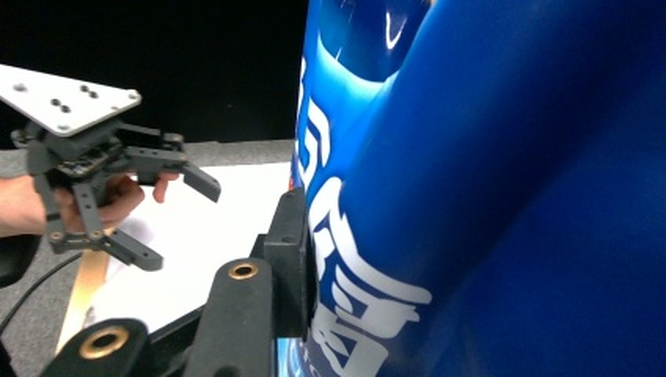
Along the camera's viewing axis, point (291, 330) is 0.08 m out.
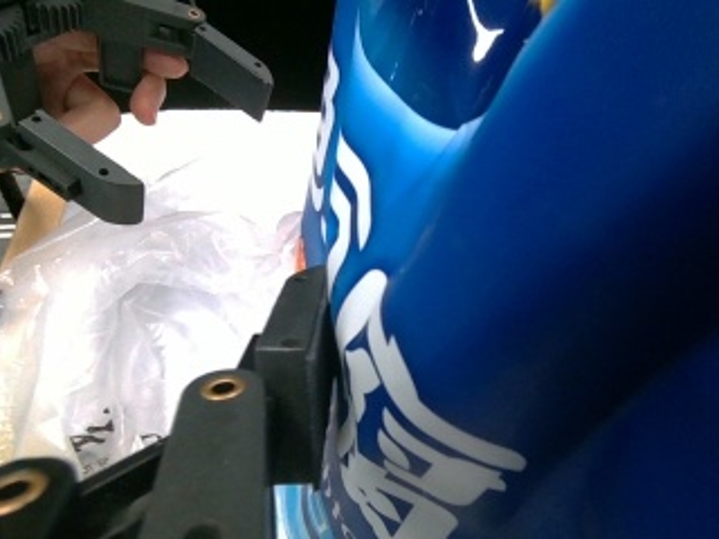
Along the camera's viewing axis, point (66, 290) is 0.19 m out.
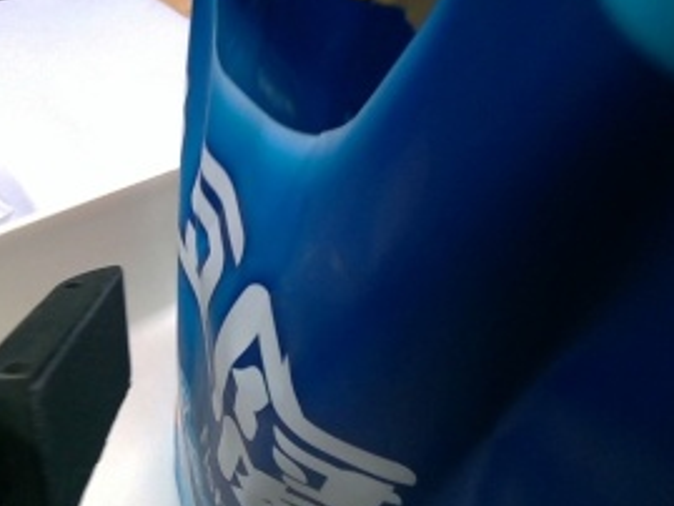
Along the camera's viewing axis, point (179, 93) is 0.40 m out.
